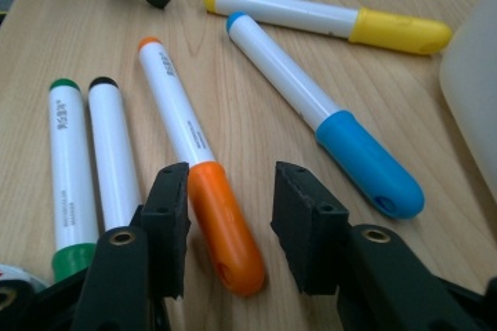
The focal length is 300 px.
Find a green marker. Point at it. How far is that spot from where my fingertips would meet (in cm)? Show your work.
Where the fingertips would meet: at (230, 183), depth ≈ 11.2 cm
Green marker: at (69, 166), depth ≈ 11.6 cm
Ahead = object depth − fingertip depth = 11.6 − 11.2 = 0.4 cm
Right of the fingertips ≈ -6.2 cm
Down from the fingertips ≈ -0.6 cm
Total distance = √(ahead² + right² + down²) = √(0.4² + (-6.2)² + (-0.6)²) = 6.2 cm
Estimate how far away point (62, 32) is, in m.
0.19
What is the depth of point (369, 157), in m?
0.11
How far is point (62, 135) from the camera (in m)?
0.12
